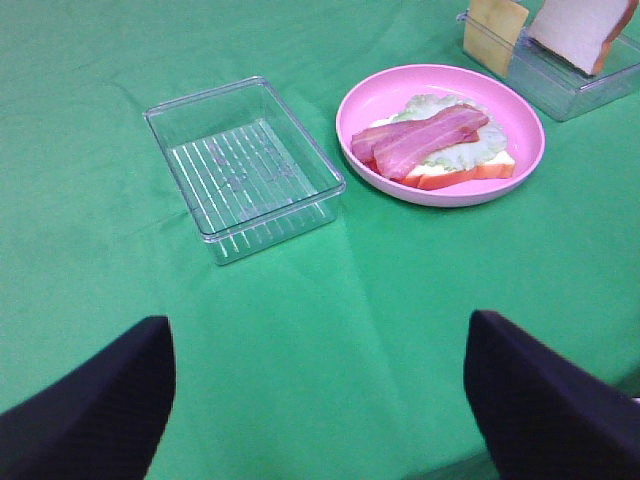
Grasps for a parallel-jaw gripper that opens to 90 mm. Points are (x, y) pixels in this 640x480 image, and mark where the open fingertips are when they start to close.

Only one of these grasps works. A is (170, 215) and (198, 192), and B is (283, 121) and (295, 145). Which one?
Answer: A

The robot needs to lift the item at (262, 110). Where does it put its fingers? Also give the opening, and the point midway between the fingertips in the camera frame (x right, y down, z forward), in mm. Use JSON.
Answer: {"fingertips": [[150, 197], [202, 177]], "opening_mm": 52, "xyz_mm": [-136, -30, 476]}

